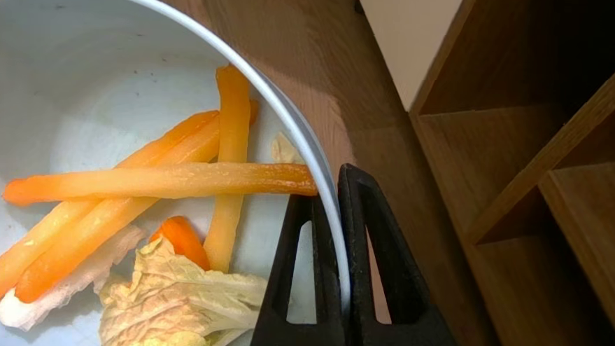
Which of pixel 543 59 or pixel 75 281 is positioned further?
pixel 543 59

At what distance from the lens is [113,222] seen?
12.1 cm

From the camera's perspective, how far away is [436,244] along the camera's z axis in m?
0.65

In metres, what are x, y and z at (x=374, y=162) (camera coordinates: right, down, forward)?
(0.106, -0.015, 0.729)

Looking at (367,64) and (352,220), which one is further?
(367,64)

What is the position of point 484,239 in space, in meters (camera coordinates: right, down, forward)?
(0.186, 0.070, 0.475)

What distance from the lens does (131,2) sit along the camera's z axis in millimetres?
92

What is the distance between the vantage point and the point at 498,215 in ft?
1.43

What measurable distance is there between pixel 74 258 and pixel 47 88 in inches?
1.91

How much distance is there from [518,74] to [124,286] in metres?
0.54

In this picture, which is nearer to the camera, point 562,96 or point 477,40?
point 477,40

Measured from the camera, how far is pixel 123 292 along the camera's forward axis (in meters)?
0.13

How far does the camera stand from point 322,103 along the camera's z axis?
0.79 metres

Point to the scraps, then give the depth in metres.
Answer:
(142, 225), 0.137 metres

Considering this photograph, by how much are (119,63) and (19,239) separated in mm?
56

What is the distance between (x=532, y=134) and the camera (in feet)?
1.91

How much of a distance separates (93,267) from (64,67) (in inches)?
2.26

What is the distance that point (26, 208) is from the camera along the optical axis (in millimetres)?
134
